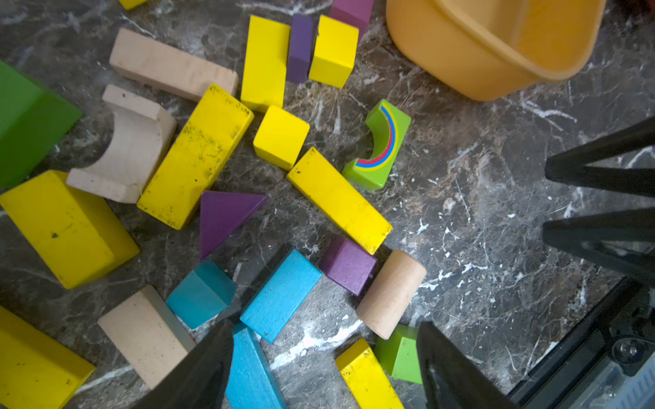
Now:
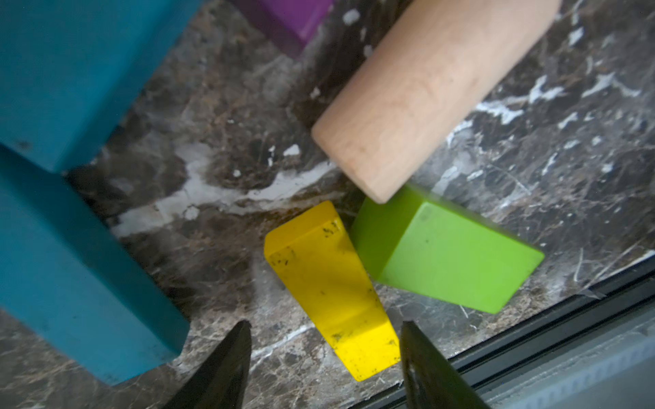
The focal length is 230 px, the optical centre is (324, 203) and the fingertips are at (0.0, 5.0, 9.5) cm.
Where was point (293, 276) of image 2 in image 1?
[353, 381]
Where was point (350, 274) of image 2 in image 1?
[378, 376]
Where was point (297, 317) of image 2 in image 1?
out of view
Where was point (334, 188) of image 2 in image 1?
[364, 331]
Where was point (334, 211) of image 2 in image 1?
[366, 343]
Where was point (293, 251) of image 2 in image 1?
[352, 366]
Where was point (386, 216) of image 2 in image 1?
[389, 344]
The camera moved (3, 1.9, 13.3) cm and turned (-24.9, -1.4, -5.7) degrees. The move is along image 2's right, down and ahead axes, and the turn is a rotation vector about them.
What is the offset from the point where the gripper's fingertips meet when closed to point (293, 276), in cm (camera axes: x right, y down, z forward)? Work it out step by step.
Same point in image 1: (353, 381)
Lens distortion: small
Corrected for the turn = (353, 381) rotated by (24.9, 1.4, 5.7) degrees = (343, 257)
Shift in x = 343 - 293 = 50 px
Pixels from centre = 343 - 324 = 19 px
Depth = (focal length × move right - pixels from centre × move ahead) / shift = (230 × 3 - 19 × 13.3) / 50 = (690 - 252.7) / 50 = 437.3 / 50 = 8.7 cm
Right of the camera ≈ -1.2 cm
Down from the camera ≈ 2.6 cm
From the fingertips = (right, down, depth) - fingertips = (-1.2, 2.6, 8.7) - (0.0, 5.0, 9.5) = (-1.2, -2.4, -0.8) cm
Between the fingers? no
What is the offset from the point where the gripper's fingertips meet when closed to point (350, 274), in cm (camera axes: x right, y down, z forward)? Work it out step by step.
Same point in image 1: (378, 376)
Lens distortion: small, but non-square pixels can throw off triangulation
Estimated depth ≈ 9.0 cm
Right of the camera ≈ 1.0 cm
Down from the camera ≈ 2.6 cm
From the fingertips = (right, down, depth) - fingertips = (1.0, 2.6, 9.0) - (0.0, 5.0, 9.5) = (1.0, -2.4, -0.5) cm
Between the fingers? no
